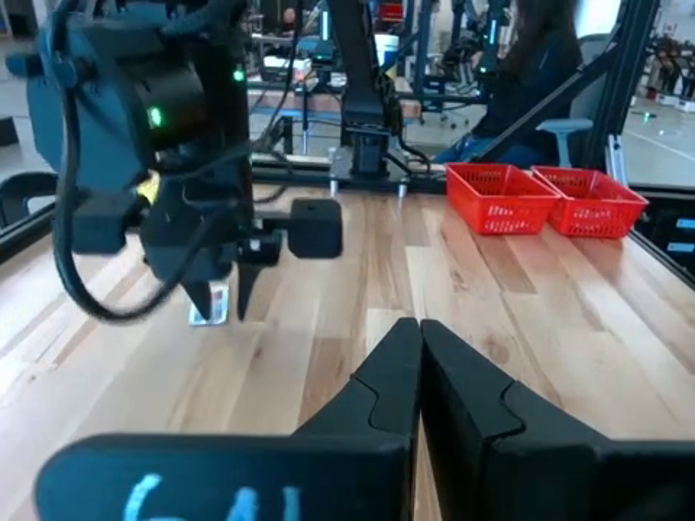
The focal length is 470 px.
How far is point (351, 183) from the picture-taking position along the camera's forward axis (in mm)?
729

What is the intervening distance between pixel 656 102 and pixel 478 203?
463.8cm

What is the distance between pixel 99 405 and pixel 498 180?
1.941 ft

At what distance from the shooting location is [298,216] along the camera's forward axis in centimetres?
32.8

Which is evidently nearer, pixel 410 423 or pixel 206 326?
pixel 410 423

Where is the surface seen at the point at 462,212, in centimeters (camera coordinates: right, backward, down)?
(16.0, -64.2, -6.7)

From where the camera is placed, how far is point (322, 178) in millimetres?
743

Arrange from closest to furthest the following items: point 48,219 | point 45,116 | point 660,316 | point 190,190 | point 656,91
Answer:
point 45,116
point 190,190
point 660,316
point 48,219
point 656,91

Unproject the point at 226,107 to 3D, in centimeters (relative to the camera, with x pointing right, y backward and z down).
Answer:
(-7.3, -29.0, -9.2)

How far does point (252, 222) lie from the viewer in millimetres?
327

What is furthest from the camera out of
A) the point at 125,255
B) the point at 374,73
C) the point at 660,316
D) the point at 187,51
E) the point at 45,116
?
the point at 374,73

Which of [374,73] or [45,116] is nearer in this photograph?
[45,116]

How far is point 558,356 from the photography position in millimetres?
370

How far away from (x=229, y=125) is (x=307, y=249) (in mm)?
95

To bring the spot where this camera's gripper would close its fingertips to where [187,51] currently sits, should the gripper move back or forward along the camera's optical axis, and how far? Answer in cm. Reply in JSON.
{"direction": "forward", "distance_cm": 15.3}

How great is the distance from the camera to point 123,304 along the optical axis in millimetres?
427

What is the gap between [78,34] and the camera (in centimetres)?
20.9

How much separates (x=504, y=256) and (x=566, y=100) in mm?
304

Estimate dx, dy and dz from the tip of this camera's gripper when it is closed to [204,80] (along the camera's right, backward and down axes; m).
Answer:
(-0.099, -0.166, -0.123)

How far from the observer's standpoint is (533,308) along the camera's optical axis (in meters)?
0.438

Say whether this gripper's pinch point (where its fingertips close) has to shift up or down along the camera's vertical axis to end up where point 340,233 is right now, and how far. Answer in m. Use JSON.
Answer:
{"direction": "up", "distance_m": 0.039}

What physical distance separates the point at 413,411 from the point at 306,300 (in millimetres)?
383

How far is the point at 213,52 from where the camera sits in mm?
272

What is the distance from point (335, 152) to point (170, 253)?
1.826 feet

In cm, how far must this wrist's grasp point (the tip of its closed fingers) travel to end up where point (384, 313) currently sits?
31.8

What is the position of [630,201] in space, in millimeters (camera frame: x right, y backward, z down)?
(364, -576, -76)

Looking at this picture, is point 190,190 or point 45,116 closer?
point 45,116
